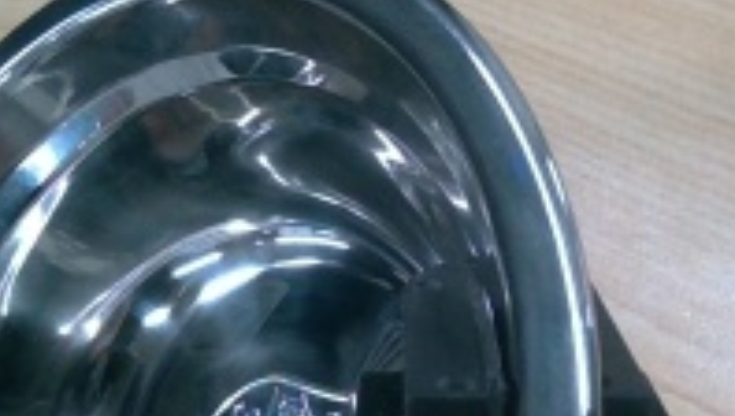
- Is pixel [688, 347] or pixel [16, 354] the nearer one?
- Pixel [688, 347].
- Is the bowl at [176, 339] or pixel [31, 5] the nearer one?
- The bowl at [176, 339].
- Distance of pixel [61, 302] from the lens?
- About 18.6cm.
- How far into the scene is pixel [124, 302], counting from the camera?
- About 18.7cm.
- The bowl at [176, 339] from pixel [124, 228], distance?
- About 2.8cm.
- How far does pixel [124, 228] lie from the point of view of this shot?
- About 18.5cm.
